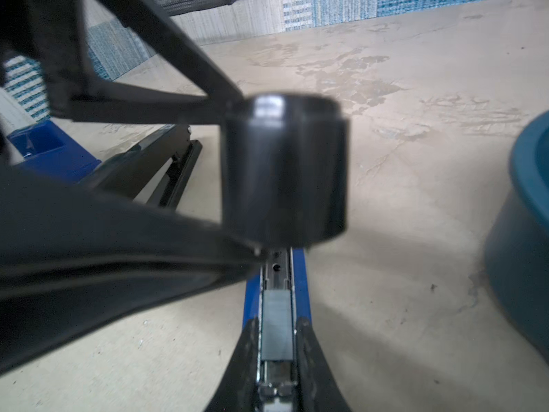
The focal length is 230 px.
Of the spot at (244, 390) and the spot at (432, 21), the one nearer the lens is the spot at (244, 390).
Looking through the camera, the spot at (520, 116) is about 18.4 cm away.
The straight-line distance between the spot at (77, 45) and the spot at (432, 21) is 46.4 cm.
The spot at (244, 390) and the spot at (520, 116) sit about 26.6 cm from each other.
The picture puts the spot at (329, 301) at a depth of 12.8 cm.
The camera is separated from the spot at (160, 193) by 21.8 cm.
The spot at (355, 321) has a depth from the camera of 11.9 cm.
